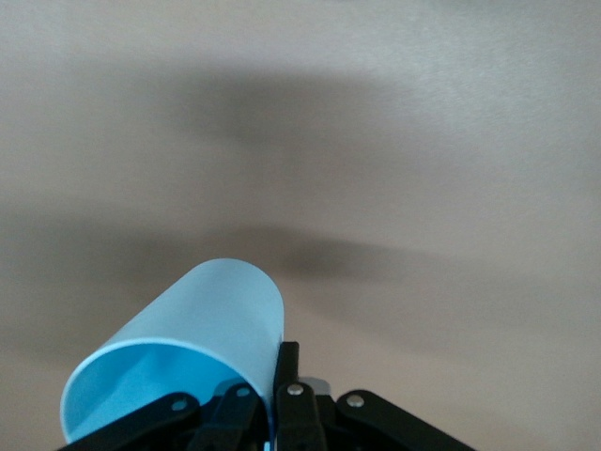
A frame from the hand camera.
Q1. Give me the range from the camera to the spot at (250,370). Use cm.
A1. 11.8 centimeters

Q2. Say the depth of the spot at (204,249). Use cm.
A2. 24.9 centimeters

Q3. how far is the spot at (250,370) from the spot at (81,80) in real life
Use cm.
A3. 20.3 centimeters

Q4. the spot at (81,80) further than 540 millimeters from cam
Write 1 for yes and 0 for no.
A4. 0

